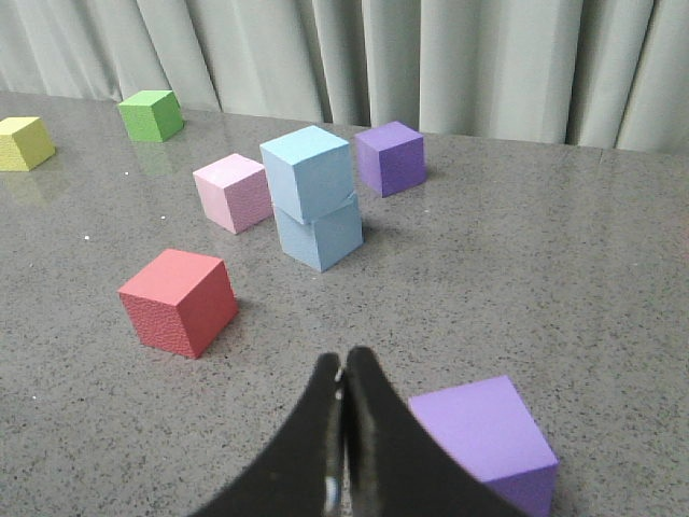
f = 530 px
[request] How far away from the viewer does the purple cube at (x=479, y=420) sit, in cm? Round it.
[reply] 29
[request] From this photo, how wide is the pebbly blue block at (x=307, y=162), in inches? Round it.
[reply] 3
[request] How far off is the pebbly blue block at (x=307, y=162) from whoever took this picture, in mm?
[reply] 451
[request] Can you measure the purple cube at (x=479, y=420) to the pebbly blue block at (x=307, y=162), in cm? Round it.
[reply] 25
